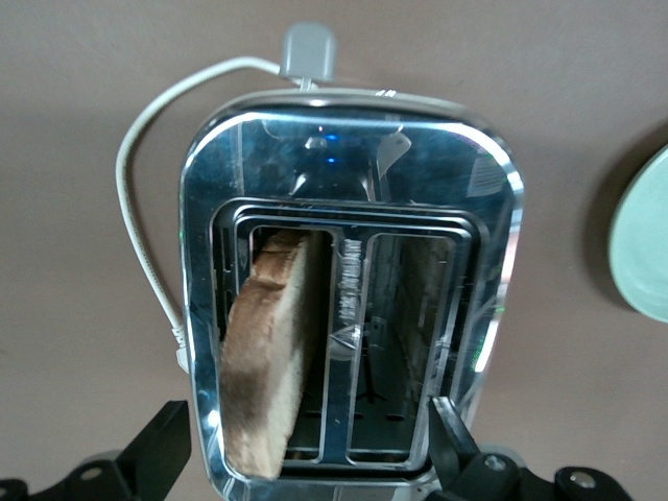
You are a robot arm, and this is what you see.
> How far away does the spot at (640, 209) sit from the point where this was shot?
~34.7 centimetres
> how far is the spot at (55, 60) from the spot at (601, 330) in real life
~54.9 centimetres
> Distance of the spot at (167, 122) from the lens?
~32.9 centimetres
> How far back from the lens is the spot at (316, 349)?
~21.3 centimetres
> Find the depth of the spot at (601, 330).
~41.2 centimetres
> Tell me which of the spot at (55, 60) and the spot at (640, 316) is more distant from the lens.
the spot at (640, 316)
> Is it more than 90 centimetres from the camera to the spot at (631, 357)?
no
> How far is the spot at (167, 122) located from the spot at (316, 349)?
~23.4 centimetres
